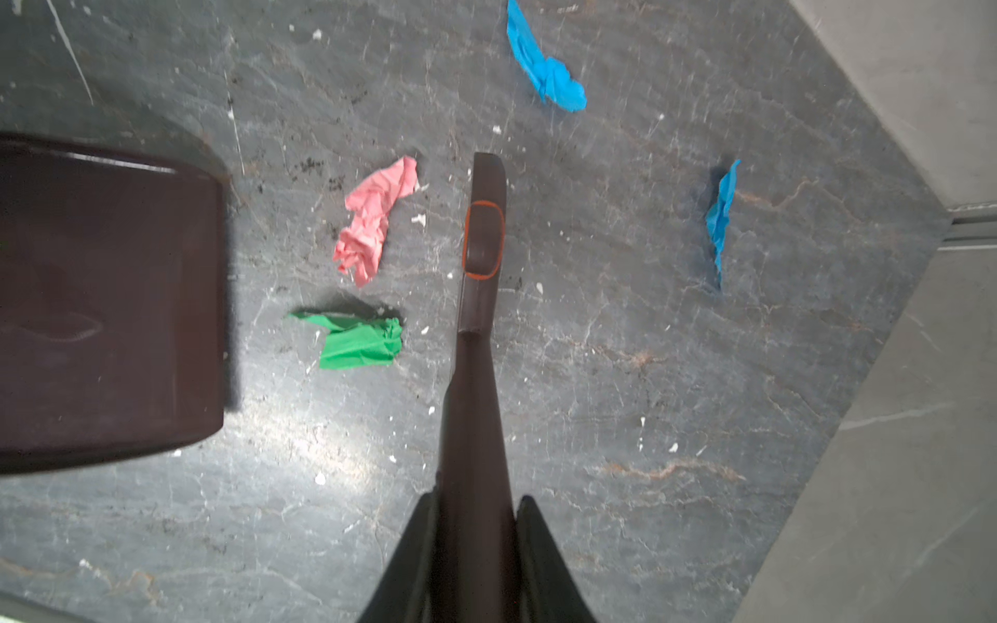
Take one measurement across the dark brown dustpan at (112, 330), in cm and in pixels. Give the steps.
Real span ≈ 18.9 cm
Edge pixels: (112, 151), (112, 459)
Span in the image = 459 − 151 = 308 px
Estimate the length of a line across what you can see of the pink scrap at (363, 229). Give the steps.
Real span ≈ 8.6 cm
Edge pixels: (343, 272), (395, 162)
Span in the image = √((395 − 343)² + (272 − 162)²) = 122 px
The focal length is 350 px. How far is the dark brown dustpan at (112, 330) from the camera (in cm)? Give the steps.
Distance from the camera = focal length × real span / span in the image = 350 × 18.9 / 308 = 21.5 cm
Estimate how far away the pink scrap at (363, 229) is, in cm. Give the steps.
Distance from the camera = focal length × real span / span in the image = 350 × 8.6 / 122 = 24.7 cm
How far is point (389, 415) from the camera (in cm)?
27.8
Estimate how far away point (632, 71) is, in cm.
29.5
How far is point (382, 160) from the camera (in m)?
0.258
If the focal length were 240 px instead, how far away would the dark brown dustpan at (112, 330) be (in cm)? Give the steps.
Distance from the camera = focal length × real span / span in the image = 240 × 18.9 / 308 = 14.7 cm
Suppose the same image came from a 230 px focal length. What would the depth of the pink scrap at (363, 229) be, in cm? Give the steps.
Distance from the camera = focal length × real span / span in the image = 230 × 8.6 / 122 = 16.2 cm
